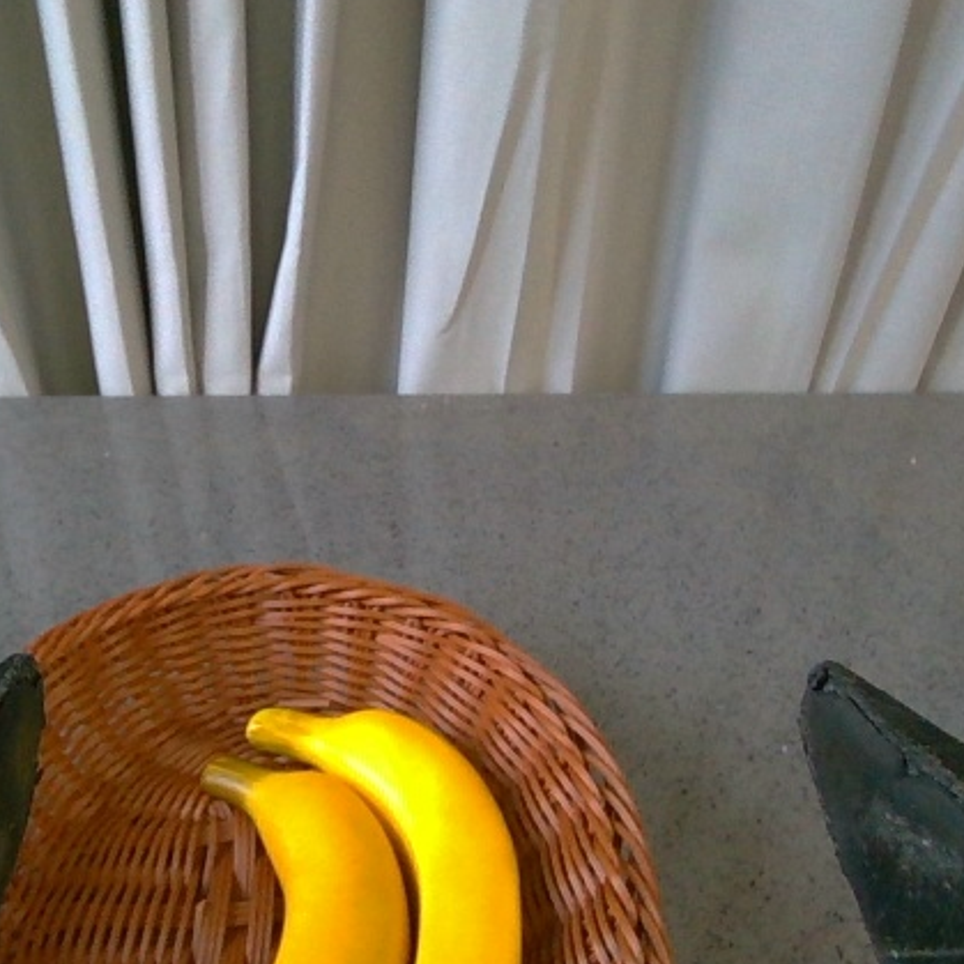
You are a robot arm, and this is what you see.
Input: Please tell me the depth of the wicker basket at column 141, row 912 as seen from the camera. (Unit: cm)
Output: 31.4
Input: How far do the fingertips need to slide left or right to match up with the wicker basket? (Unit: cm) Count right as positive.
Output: -8.0
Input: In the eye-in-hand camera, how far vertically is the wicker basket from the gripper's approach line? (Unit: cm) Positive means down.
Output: 21.7
